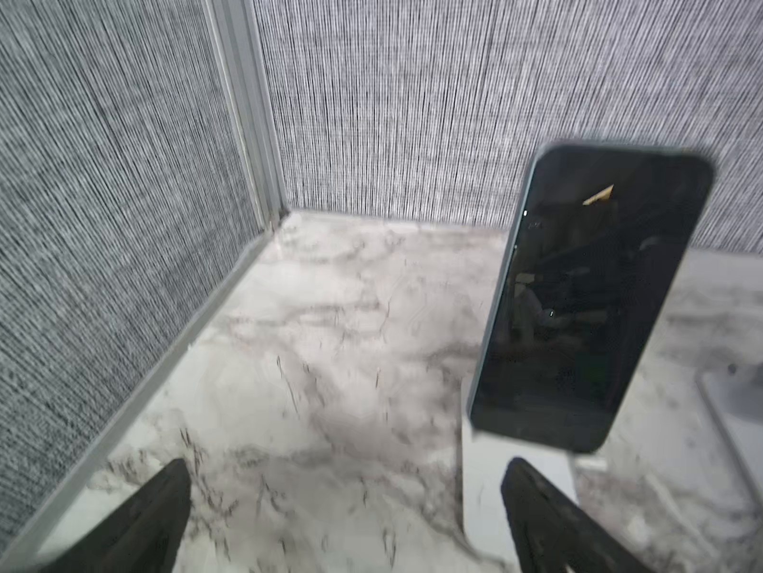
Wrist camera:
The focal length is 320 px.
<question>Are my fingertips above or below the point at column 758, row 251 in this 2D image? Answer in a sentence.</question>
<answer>In the 2D image, the fingertips are below the point at column 758, row 251.</answer>
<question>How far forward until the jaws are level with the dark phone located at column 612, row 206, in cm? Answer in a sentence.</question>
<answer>Counting only the direction the gripper points, the dark phone located at column 612, row 206 is ahead of the jaw tips by 7.9 cm.</answer>
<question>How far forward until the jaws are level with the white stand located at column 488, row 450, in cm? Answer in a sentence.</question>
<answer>Counting only the direction the gripper points, the white stand located at column 488, row 450 is ahead of the jaw tips by 7.9 cm.</answer>
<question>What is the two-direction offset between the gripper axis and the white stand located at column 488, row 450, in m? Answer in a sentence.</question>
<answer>The alignment correction needed for the white stand located at column 488, row 450 in the gripper's frame is 0.095 m to the right and 0.091 m down.</answer>
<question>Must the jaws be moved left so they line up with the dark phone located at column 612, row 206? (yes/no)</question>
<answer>No.</answer>
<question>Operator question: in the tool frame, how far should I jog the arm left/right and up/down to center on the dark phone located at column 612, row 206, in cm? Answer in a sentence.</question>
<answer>The sideways and vertical offset from the gripper's axis to the dark phone located at column 612, row 206 is 11.9 cm to the right and 5.6 cm up.</answer>
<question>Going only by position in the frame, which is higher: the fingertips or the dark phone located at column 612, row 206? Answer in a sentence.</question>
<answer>The dark phone located at column 612, row 206 is higher in the frame.</answer>
